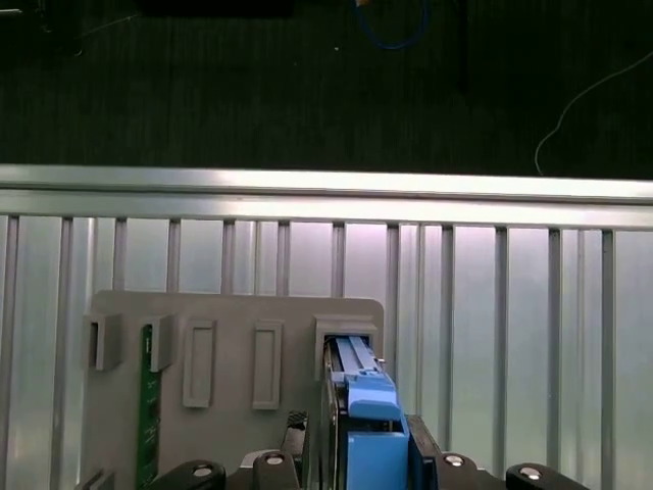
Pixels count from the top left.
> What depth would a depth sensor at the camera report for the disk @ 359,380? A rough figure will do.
150 millimeters
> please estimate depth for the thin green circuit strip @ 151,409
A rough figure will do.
265 millimeters
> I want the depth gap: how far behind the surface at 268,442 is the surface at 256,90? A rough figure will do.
788 millimeters
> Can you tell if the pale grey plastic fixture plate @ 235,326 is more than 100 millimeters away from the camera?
Yes
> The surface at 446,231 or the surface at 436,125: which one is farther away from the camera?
The surface at 436,125
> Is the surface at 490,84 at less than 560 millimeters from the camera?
No
